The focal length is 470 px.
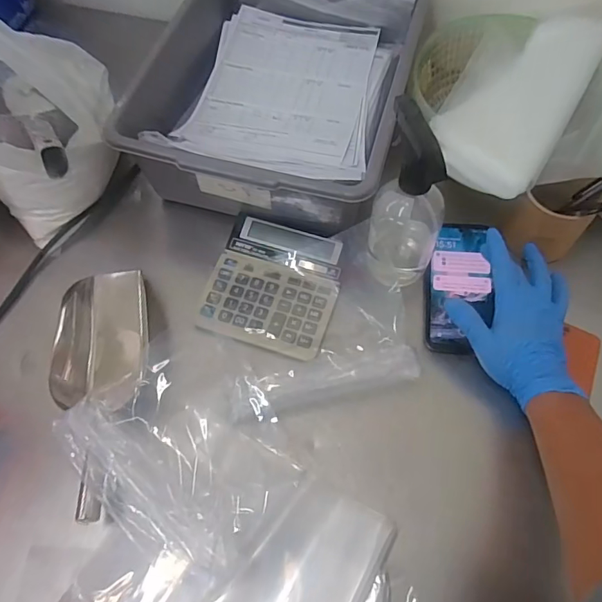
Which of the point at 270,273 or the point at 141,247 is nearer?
the point at 270,273

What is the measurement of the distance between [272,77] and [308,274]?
0.301 metres

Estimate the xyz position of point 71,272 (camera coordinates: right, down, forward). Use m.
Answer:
(-0.293, -0.036, 0.604)

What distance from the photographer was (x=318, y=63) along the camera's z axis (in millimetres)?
669

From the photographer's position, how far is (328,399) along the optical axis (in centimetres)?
48.3

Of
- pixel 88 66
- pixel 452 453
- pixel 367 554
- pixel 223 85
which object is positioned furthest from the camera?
pixel 223 85

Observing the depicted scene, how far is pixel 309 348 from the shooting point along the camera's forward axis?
0.513m

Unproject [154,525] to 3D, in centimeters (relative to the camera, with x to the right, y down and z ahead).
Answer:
(-12.1, 18.6, 38.5)

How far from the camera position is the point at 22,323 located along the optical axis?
57.8 centimetres

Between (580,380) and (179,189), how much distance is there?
21.59 inches

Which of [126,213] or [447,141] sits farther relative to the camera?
[126,213]

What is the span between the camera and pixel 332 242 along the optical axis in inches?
22.27

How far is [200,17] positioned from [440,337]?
541mm

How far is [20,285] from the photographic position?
22.84 inches

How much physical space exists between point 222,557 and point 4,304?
0.405m

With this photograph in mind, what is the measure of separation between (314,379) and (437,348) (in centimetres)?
14.6

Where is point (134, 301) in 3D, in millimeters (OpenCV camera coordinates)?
(-198, 1, 561)

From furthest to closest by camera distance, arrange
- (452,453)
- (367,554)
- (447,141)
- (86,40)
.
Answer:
(86,40)
(447,141)
(452,453)
(367,554)

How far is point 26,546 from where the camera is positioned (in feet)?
1.486

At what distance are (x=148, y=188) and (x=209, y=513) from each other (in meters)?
0.432

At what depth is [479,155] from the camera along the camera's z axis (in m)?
0.513

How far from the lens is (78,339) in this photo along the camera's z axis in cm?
53.1

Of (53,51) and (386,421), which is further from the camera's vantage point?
(53,51)
